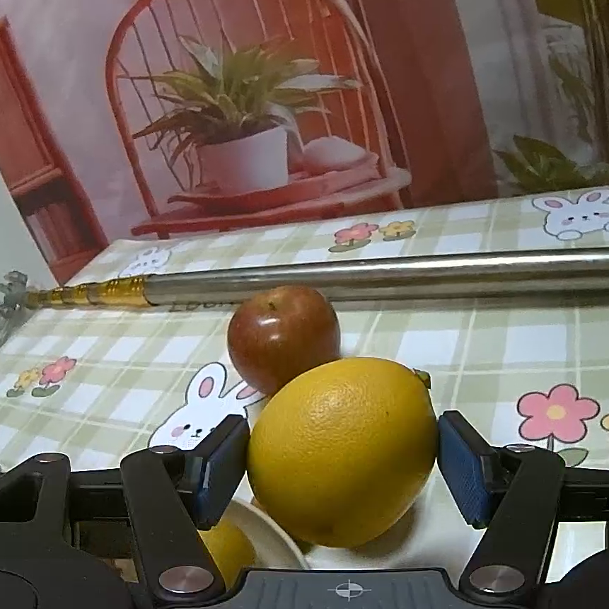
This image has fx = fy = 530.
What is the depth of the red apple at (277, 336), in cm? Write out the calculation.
Physical size ~ 6.6 cm
Edge pixels: (231, 362), (331, 308)
Size in the image = sqrt((331 - 231)**2 + (362 - 308)**2) = 114 px
Distance from the camera = focal length * physical size / size in the image = 530 * 6.6 / 114 = 30.7 cm
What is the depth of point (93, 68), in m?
0.68
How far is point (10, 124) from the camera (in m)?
0.77
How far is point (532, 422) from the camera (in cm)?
24.3
